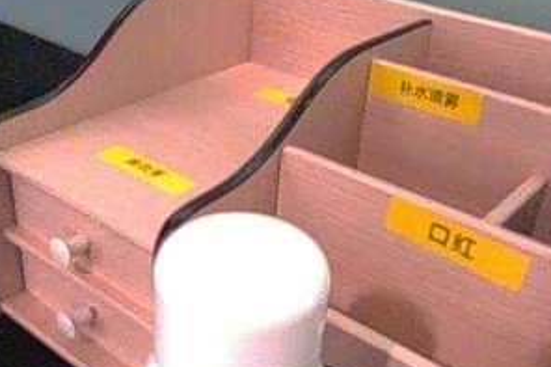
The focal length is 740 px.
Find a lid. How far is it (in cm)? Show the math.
Pixel: (242, 280)
Opposite edges: (157, 310), (326, 310)
Size in the image = 326 − 157 = 169 px
Physical size ≈ 3.3 cm
Depth = focal length × physical size ÷ size in the image = 740 × 3.3 ÷ 169 = 14.4 cm
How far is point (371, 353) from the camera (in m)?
0.210
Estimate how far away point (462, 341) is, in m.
0.256
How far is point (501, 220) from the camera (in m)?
0.249
